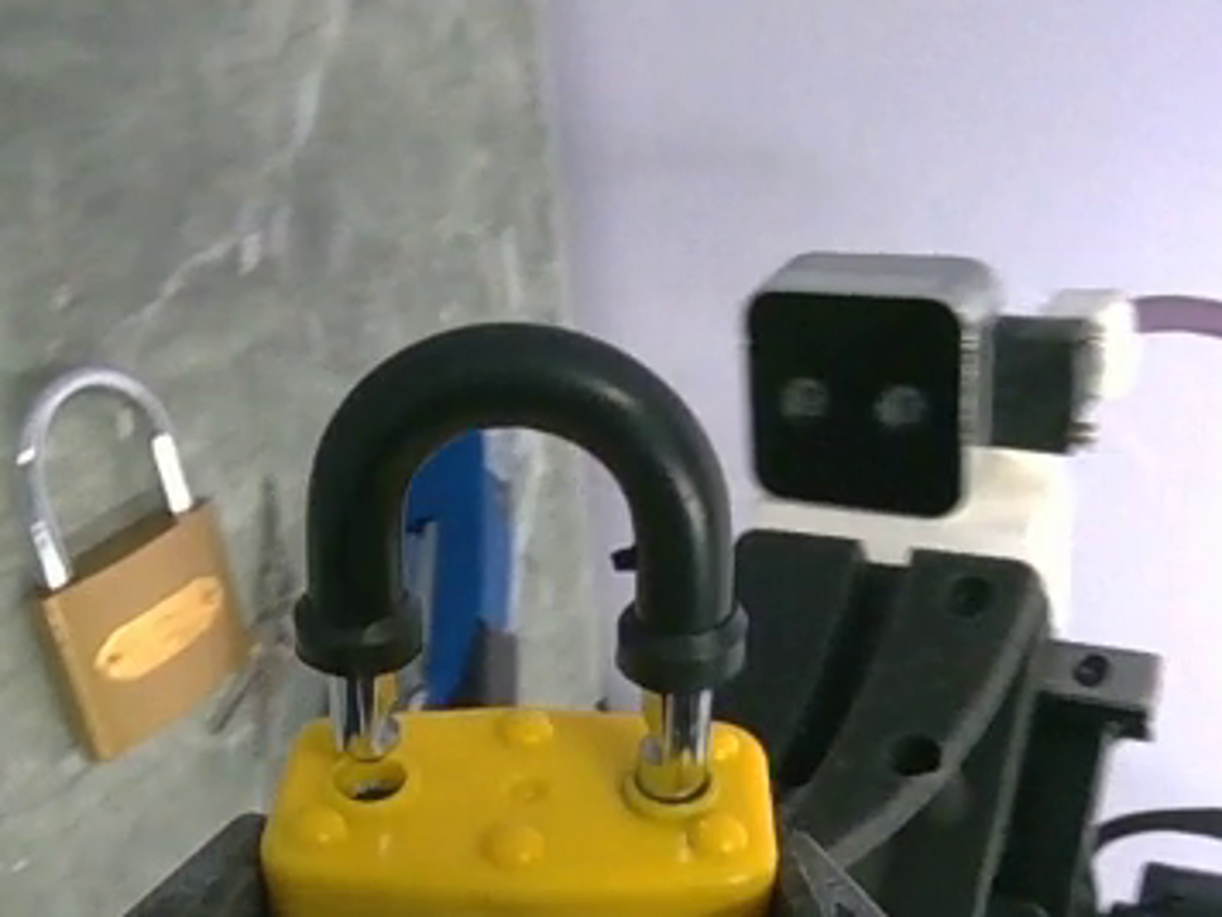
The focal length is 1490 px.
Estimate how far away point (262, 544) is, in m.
0.47
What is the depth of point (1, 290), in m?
0.37
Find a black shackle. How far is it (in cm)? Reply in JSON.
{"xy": [516, 376], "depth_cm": 10.6}
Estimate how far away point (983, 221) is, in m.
0.60
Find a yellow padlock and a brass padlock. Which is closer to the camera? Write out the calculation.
Yellow padlock: at (516, 856), depth: about 12.1 cm
Brass padlock: at (145, 626), depth: about 40.8 cm
Compare the depths: 12.1 < 40.8
Closer to the camera: yellow padlock
